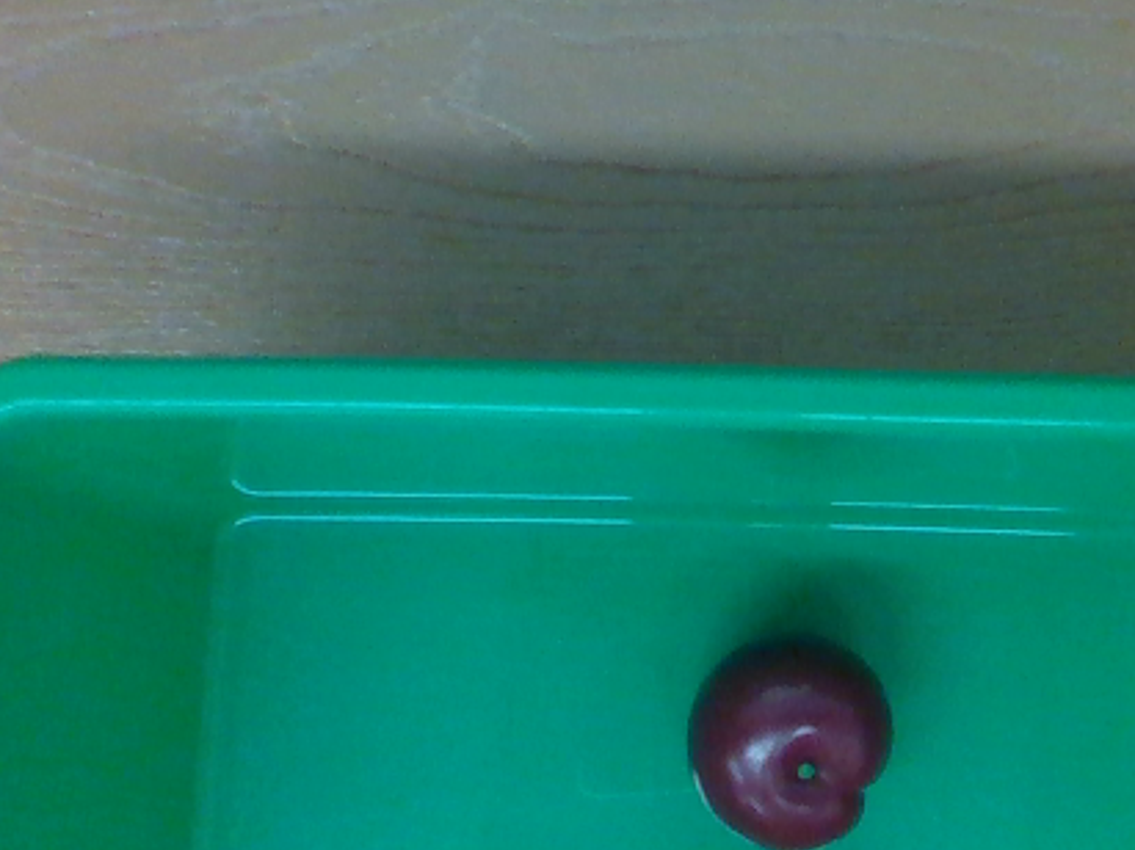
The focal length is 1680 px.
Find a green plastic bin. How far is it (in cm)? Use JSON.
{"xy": [296, 658], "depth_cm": 46.1}
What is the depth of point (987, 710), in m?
0.462
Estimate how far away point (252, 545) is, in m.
0.465
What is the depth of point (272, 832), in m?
0.456
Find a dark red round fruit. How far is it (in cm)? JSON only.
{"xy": [793, 724], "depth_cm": 41.4}
